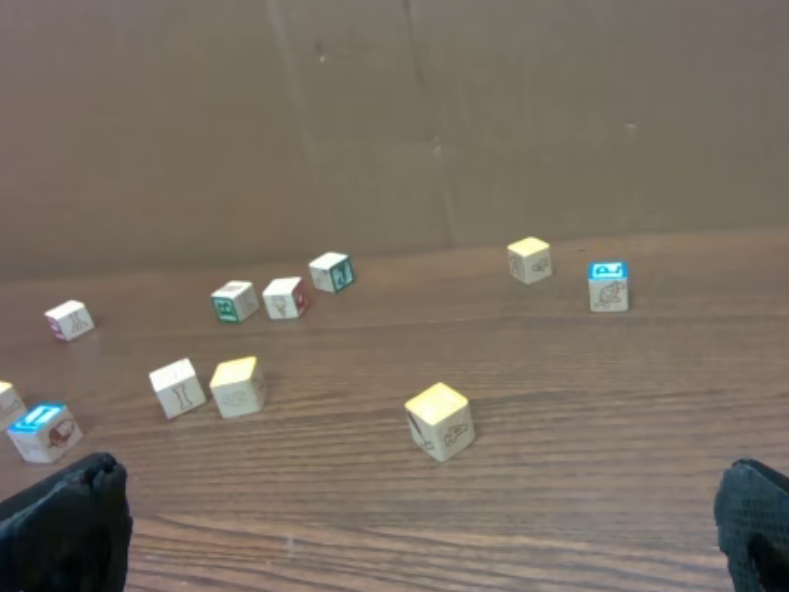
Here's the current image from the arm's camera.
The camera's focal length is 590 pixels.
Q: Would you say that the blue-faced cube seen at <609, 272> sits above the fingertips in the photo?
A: Yes.
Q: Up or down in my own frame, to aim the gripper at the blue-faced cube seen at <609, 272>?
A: Move down.
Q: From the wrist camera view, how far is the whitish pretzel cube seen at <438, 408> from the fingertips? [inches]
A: Approximately 10.5 in.
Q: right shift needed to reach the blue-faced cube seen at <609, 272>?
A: Yes.
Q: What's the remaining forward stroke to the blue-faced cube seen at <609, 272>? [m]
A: Still 0.353 m.
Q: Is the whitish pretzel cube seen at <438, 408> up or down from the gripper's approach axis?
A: The gripper should go down.
